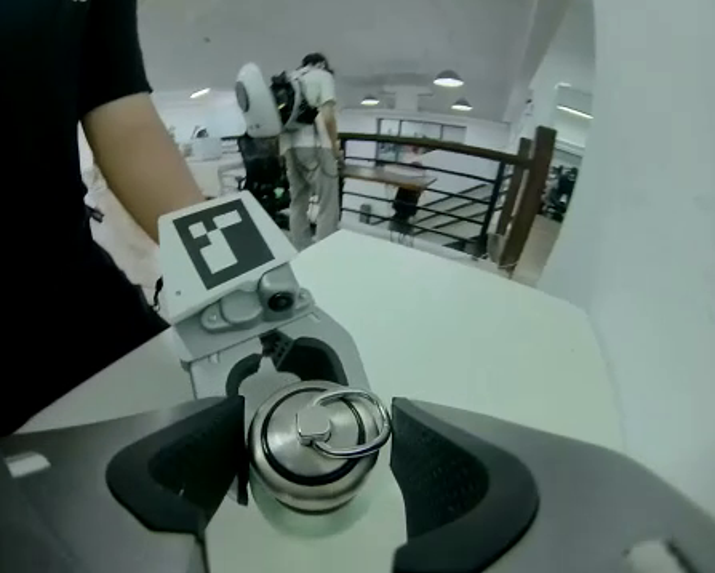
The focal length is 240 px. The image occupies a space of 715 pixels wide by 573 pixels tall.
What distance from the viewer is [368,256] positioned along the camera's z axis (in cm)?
48.8

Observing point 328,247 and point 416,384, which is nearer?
point 416,384

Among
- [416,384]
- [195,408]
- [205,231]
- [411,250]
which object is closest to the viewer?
[195,408]

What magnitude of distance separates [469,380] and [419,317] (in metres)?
0.113

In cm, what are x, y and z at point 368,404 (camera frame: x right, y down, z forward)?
(0.5, 4.7, 9.2)

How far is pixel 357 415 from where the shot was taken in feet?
0.302

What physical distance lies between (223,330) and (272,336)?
0.036 metres

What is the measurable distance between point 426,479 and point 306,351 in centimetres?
12.6

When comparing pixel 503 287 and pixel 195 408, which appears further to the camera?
pixel 503 287

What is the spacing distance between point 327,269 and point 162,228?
0.323 meters

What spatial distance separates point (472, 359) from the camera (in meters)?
0.304

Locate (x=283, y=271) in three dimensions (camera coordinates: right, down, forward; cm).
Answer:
(-4.9, -1.0, 15.5)

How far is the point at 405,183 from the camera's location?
1505 millimetres

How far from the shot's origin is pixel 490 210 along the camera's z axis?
1.888 meters

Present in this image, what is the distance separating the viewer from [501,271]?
1.936 metres

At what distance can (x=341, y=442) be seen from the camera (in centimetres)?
9.0

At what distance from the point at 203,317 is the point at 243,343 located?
30 mm

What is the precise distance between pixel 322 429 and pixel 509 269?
2.297 metres

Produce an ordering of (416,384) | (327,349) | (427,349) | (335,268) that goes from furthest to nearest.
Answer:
(335,268) > (427,349) > (416,384) > (327,349)

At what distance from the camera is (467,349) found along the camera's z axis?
31.7cm

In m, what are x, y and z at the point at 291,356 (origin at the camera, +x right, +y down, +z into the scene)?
(-0.048, 0.053, 0.173)

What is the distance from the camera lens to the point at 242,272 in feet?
0.453

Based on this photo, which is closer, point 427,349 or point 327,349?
point 327,349
